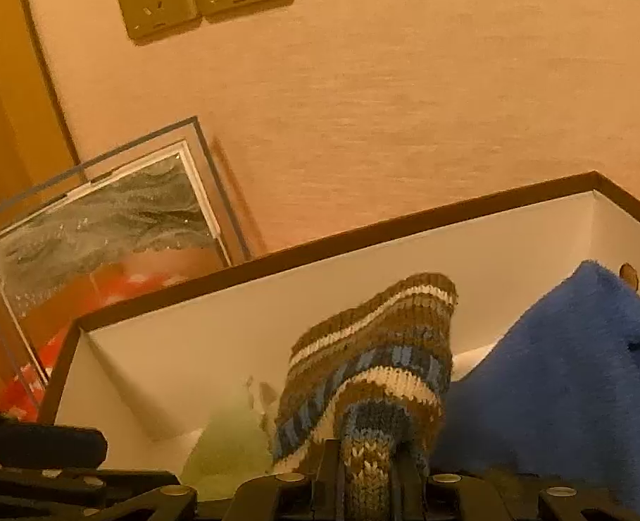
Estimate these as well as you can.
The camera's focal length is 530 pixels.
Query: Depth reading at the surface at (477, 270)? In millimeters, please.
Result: 306mm
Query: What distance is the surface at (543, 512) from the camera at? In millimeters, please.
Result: 81mm
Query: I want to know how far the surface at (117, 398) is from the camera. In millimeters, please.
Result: 305mm
